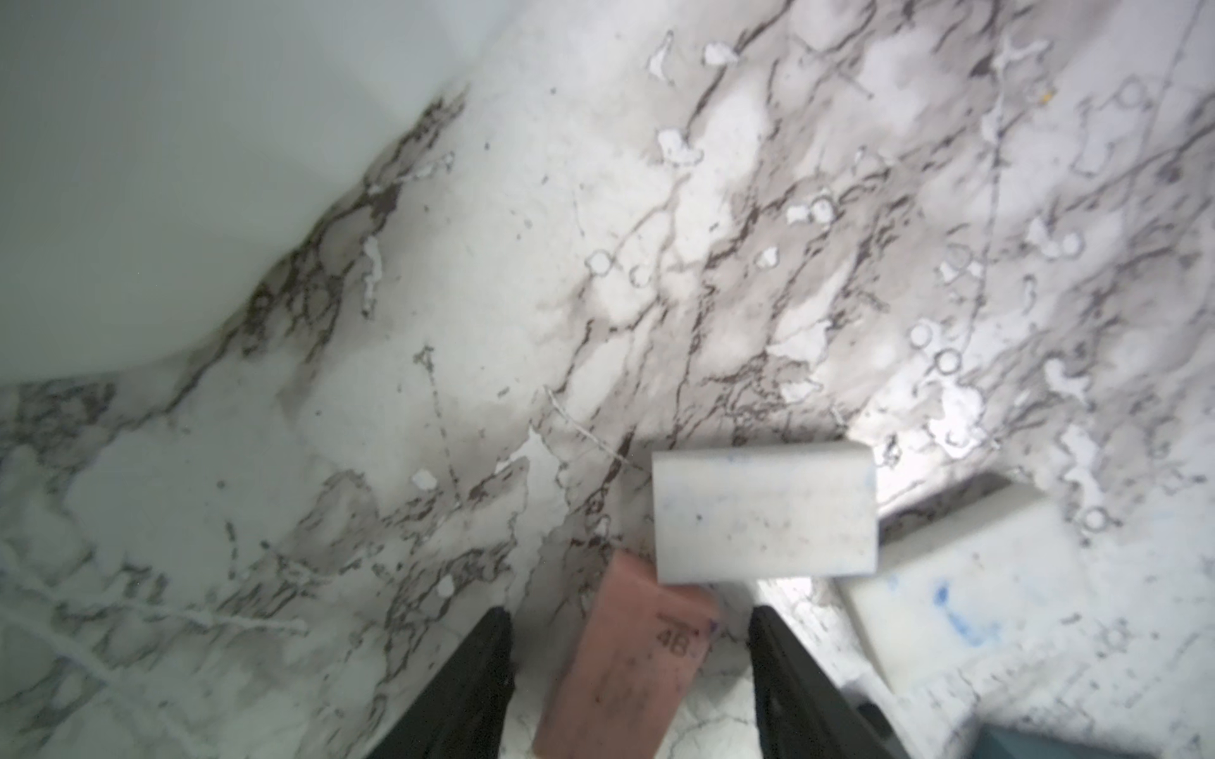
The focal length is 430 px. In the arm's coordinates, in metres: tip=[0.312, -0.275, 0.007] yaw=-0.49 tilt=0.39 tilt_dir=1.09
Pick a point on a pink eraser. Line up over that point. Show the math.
Pink eraser: pixel (643, 646)
Spot straight below the gripper: (621, 626)
Error right in the image ≈ 0.004 m
Error up in the image ≈ 0.005 m, after correcting for the viewing angle (in raw pixels, the point is below the landing spot)
Image right, in the arm's axes = (cos(yaw), sin(yaw)) = (cos(-0.49), sin(-0.49)) = (0.882, -0.471)
Image up, in the arm's axes = (-sin(yaw), cos(yaw)) = (0.471, 0.882)
Move = error right × image right + error up × image up = 0.004 × (0.882, -0.471) + 0.005 × (0.471, 0.882) = (0.006, 0.003) m
New position = tip + move = (0.312, -0.275) + (0.006, 0.003) = (0.318, -0.272) m
Distance to move = √(0.006² + 0.003²) = 0.007 m
Already lined up (within 0.02 m)? 0.007 < 0.02, so yes
